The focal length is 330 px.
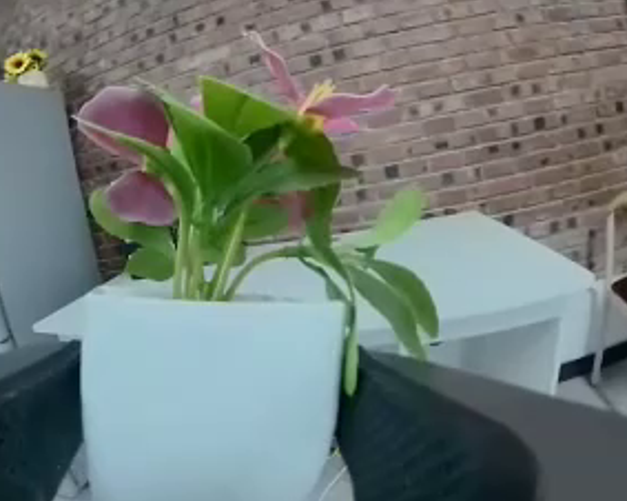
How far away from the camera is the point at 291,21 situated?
968 millimetres

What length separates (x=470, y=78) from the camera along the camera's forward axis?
39.60 inches

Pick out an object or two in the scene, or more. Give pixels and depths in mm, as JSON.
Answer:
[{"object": "white pot", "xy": [213, 411], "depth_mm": 77}, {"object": "flowers", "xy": [218, 156], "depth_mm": 81}]

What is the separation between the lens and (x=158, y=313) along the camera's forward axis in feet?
0.234

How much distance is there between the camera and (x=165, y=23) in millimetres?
967

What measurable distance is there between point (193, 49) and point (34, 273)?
3.198 feet

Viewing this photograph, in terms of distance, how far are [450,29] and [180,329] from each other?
124.9 cm

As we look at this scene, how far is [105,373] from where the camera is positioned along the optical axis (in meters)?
0.068

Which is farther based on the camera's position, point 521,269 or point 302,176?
point 521,269

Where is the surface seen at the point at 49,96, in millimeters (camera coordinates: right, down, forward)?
(-992, -569, 920)

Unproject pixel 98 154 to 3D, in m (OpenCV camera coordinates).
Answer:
(-0.861, -0.373, 1.122)

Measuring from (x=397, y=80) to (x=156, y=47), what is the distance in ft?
2.903

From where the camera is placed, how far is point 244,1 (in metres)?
0.944

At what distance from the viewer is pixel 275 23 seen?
38.15 inches

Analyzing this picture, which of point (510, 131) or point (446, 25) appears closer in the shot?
point (446, 25)

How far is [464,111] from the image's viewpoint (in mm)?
1040

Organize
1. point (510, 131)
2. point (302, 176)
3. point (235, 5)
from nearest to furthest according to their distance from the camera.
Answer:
point (302, 176) < point (235, 5) < point (510, 131)

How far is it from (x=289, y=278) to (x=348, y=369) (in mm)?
735
